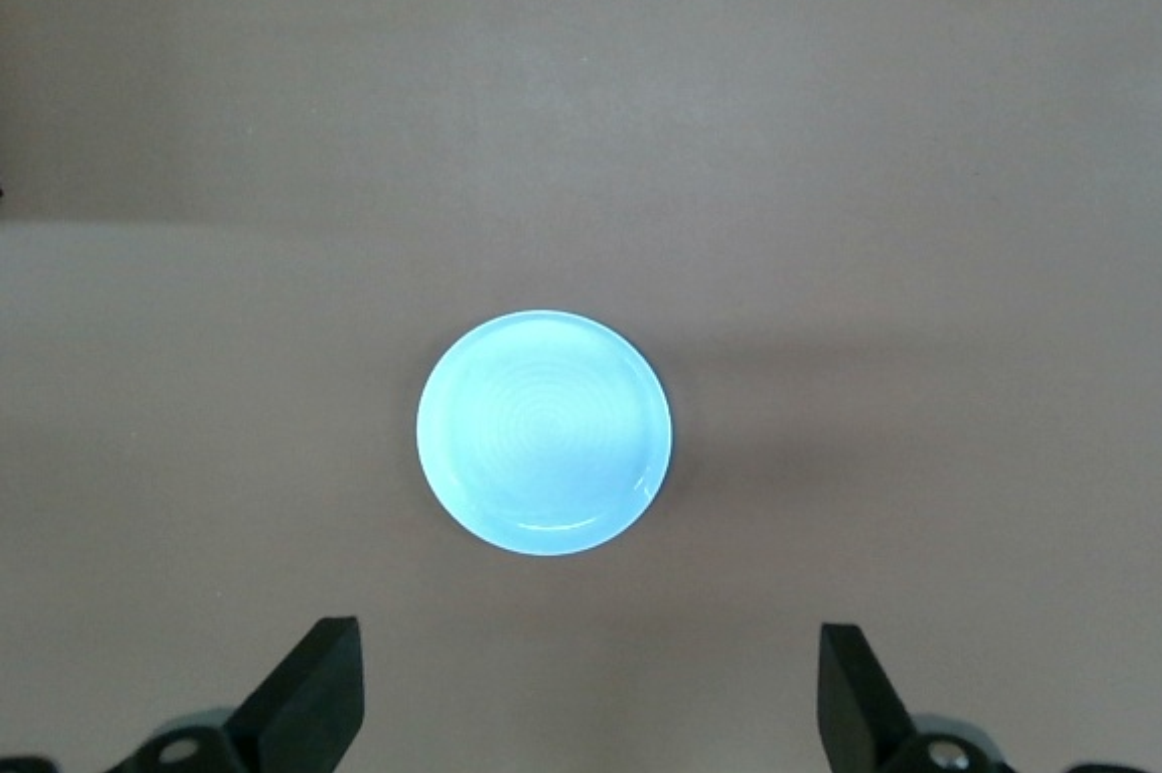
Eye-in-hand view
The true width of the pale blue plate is 19 centimetres.
